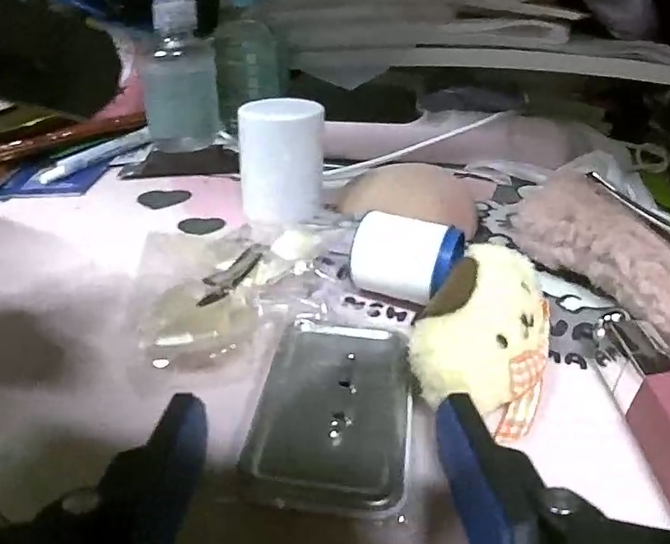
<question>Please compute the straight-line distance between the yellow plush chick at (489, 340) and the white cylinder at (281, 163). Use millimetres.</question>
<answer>131 millimetres</answer>
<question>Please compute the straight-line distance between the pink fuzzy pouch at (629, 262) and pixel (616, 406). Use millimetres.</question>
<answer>57 millimetres</answer>
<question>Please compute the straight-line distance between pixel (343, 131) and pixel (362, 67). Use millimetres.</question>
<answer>54 millimetres</answer>
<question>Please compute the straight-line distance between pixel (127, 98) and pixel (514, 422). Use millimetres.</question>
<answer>348 millimetres</answer>
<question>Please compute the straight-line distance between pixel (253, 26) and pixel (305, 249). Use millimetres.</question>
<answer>205 millimetres</answer>
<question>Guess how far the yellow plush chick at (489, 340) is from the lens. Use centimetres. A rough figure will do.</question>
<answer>12 centimetres</answer>
